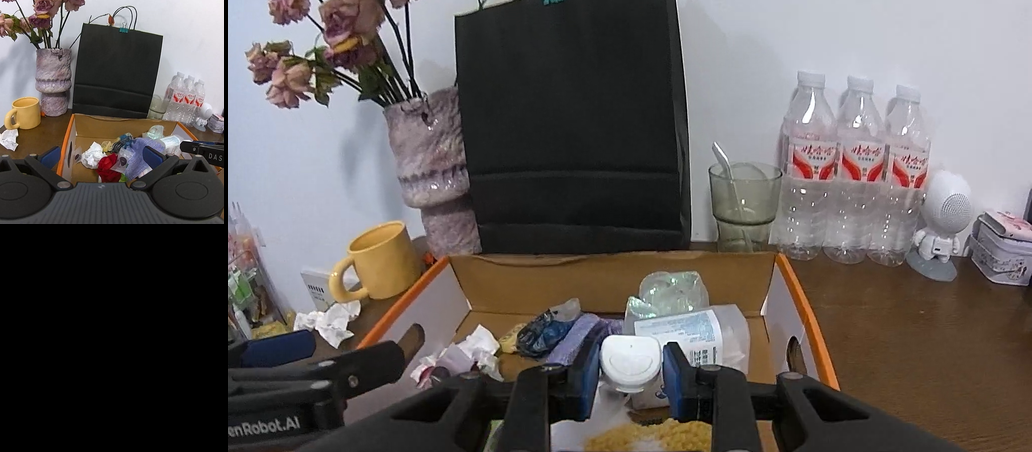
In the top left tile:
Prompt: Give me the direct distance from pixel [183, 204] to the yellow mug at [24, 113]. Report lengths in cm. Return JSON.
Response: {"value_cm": 39.3}

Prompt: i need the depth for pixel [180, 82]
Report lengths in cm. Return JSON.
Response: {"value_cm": 46.0}

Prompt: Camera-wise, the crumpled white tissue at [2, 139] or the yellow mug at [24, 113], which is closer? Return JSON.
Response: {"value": "crumpled white tissue"}

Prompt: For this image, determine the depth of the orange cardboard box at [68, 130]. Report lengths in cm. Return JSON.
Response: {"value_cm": 24.7}

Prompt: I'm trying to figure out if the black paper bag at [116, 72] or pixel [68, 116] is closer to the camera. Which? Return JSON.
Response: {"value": "black paper bag at [116, 72]"}

